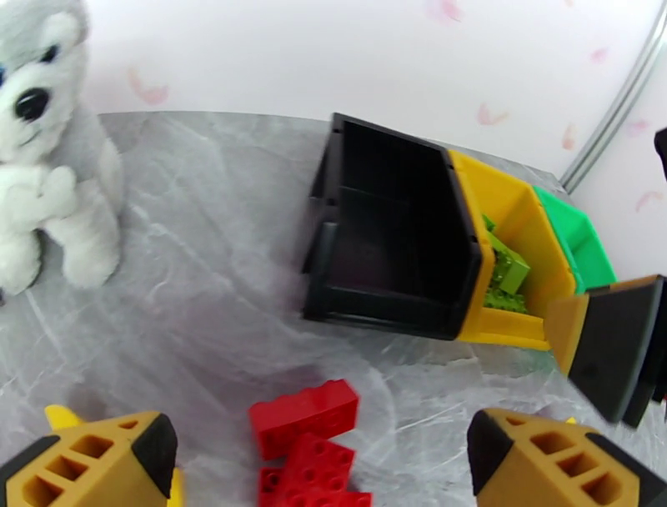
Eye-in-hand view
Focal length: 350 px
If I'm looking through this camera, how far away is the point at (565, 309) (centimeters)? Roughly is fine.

roughly 12 centimeters

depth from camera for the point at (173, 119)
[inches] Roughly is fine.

roughly 14 inches

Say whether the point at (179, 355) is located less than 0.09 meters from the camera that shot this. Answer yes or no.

no

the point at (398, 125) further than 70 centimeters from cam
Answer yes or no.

no

